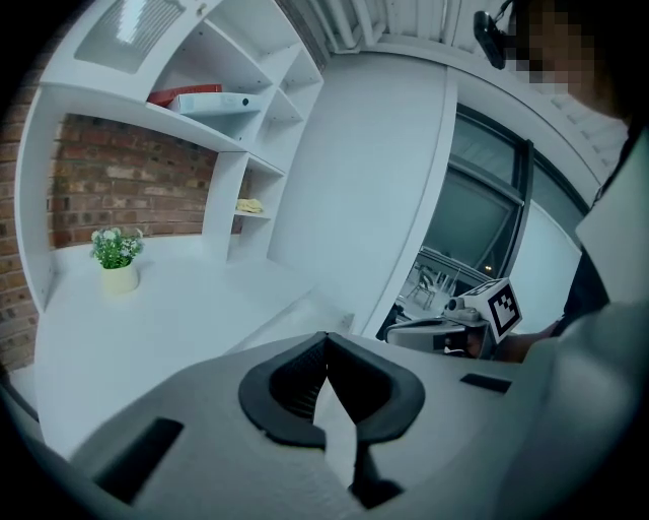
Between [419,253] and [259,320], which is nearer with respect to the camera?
[259,320]

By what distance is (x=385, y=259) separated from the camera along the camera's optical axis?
3.087 ft

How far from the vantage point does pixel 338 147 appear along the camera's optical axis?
0.907 m

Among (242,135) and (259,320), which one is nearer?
(259,320)

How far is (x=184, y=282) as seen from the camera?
0.422m

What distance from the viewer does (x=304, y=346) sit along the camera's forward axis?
8.2cm

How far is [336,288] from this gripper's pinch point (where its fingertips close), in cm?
97.0

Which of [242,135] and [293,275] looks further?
[293,275]

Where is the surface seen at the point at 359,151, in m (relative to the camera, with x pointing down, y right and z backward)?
(-0.687, 0.233, -0.874)

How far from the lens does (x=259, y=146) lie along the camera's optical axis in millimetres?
740

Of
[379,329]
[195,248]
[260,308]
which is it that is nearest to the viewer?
[260,308]

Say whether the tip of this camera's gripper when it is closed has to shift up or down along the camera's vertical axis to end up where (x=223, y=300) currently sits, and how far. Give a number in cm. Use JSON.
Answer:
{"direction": "down", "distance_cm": 8.7}

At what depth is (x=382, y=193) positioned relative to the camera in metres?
0.882

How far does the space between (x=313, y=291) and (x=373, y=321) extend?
54.2 cm

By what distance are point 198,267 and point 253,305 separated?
0.315 m

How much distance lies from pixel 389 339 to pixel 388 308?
35.83 inches

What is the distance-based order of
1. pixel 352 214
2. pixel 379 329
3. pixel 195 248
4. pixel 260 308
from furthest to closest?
1. pixel 379 329
2. pixel 352 214
3. pixel 195 248
4. pixel 260 308

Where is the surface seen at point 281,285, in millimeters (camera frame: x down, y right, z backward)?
(128, -189, -664)

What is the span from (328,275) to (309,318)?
40.5 centimetres

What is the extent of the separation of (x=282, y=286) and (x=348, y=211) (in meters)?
0.618

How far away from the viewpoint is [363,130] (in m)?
0.840

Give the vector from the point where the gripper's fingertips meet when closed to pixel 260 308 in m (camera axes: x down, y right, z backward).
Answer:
(0.118, -0.221, -0.368)

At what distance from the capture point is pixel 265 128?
709 millimetres

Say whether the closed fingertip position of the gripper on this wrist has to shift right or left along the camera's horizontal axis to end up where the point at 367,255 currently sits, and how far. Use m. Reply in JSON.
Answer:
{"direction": "right", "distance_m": 0.275}

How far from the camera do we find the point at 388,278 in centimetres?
95.4

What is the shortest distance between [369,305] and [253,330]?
0.832 metres

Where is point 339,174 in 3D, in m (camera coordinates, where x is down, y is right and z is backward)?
(-0.544, 0.101, -0.933)
